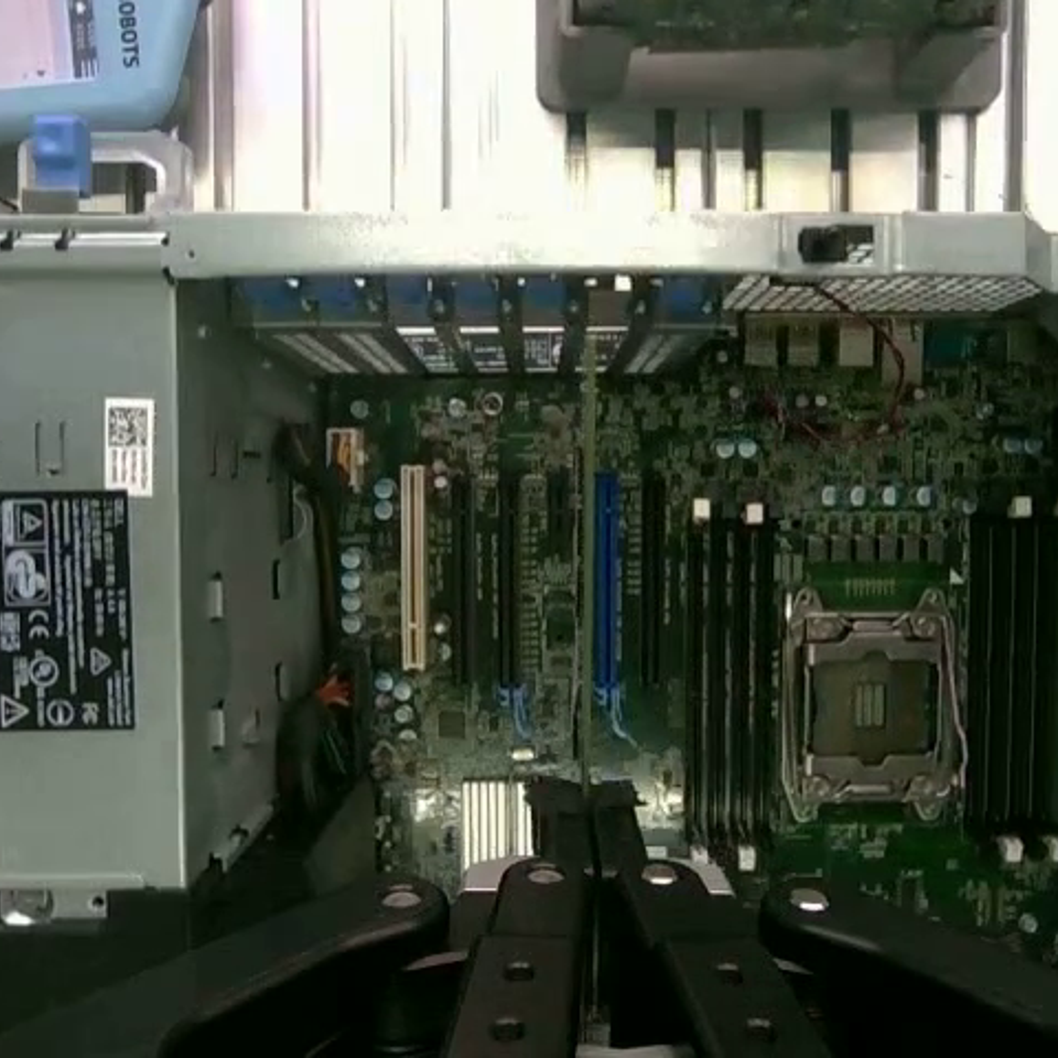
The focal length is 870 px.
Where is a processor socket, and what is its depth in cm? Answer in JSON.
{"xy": [873, 732], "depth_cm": 37.7}
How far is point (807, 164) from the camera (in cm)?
39.0
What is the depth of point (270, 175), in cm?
38.6
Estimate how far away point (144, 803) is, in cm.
23.2
